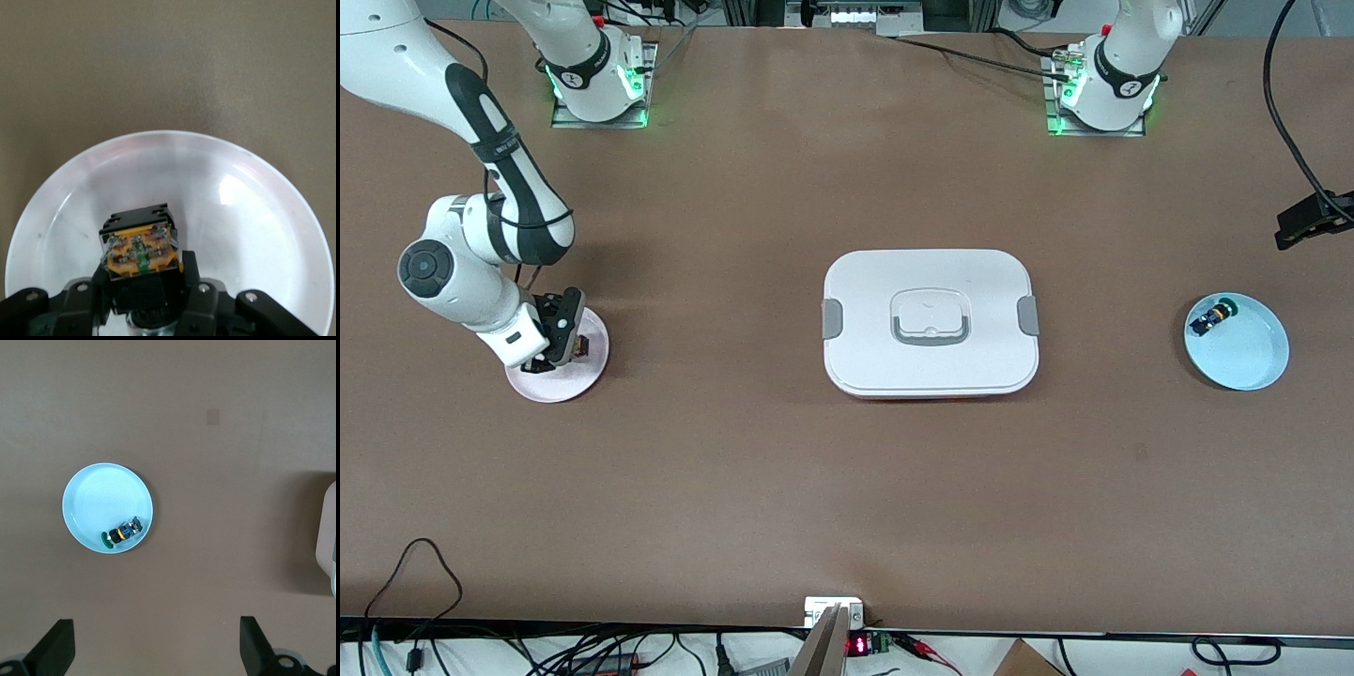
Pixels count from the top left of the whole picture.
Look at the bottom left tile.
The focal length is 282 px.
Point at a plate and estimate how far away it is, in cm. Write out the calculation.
Location: (98, 503)
Edge pixels: (62, 508), (153, 508)
Size in pixels = 153 - 62 = 91 px
Actual size ≈ 18.7 cm
Depth = focal length * actual size / size in pixels = 282 * 18.7 / 91 = 57.9 cm
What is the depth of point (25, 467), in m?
0.577
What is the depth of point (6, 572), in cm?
62.6
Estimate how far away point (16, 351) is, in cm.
53.5
